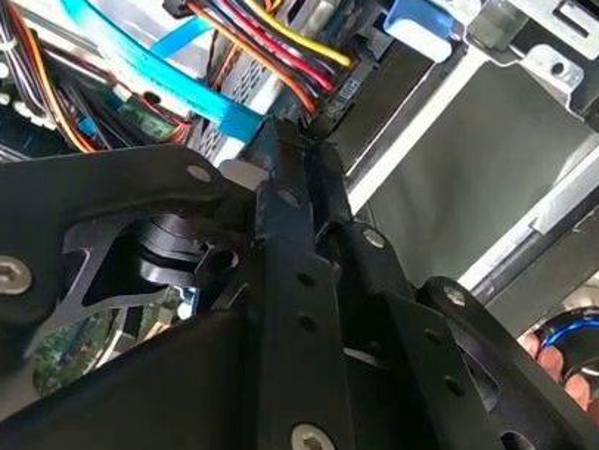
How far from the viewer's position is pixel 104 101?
249mm

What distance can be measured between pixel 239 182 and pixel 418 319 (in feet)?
0.157

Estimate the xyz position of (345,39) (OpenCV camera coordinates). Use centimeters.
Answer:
(1.2, -4.8, 15.1)

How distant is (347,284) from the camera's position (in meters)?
0.118

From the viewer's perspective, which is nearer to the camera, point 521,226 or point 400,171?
point 521,226

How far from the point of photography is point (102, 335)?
0.324 meters

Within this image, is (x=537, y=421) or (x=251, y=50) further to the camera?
(x=251, y=50)

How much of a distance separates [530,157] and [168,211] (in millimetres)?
142

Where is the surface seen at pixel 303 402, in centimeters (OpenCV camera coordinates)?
(0.0, 2.1, 7.0)

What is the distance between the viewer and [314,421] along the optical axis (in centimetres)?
6.8

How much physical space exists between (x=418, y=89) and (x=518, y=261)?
0.191 ft

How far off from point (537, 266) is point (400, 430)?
0.103m

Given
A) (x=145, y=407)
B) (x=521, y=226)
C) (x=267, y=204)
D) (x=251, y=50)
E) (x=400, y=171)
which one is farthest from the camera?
(x=400, y=171)

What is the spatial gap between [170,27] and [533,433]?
255 millimetres

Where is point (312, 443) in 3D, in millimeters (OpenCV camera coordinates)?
(1, 24, 66)

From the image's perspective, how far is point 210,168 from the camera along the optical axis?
0.373 ft

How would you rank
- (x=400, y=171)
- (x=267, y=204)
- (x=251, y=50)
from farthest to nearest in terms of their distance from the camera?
(x=400, y=171)
(x=251, y=50)
(x=267, y=204)

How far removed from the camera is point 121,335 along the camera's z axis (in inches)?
11.98

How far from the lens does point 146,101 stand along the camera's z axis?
30.0 centimetres

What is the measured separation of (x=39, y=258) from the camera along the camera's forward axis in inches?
2.88

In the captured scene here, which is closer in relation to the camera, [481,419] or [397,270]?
[481,419]

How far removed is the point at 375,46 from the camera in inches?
5.87

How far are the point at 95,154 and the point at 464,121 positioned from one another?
0.626 feet
